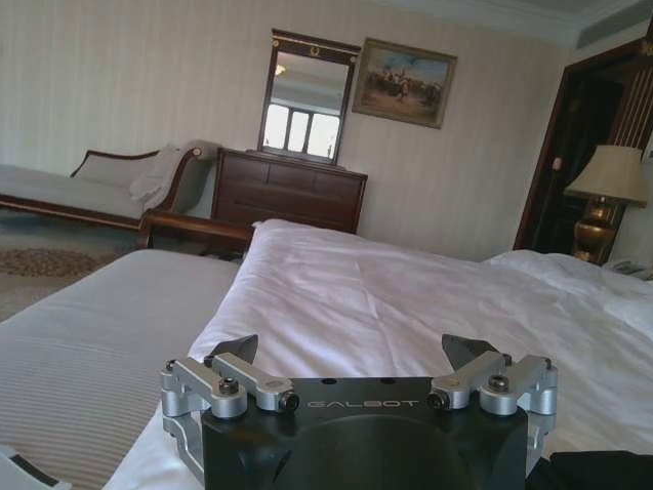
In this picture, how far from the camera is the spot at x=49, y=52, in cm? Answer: It's about 328.4 cm away.
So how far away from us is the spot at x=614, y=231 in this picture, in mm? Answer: Depth: 2439 mm.
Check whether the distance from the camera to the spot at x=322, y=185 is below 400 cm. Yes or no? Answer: yes
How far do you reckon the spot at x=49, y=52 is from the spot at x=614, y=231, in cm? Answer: Just about 434.0 cm.
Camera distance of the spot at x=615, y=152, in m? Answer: It's 2.290 m away.
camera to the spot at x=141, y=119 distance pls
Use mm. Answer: I'd say 3421 mm.
